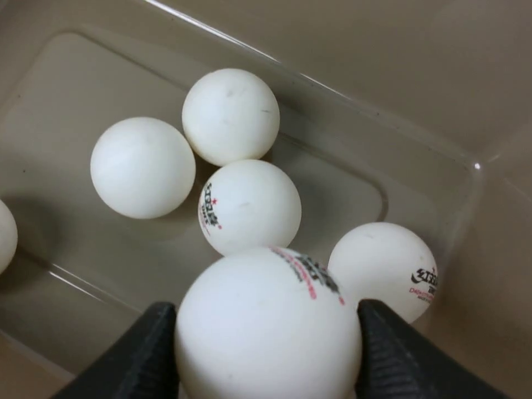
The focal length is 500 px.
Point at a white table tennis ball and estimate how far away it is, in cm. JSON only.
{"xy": [268, 333], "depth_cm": 9.3}
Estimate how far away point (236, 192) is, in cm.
17.9
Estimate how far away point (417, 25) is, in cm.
18.9
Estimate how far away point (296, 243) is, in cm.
21.4
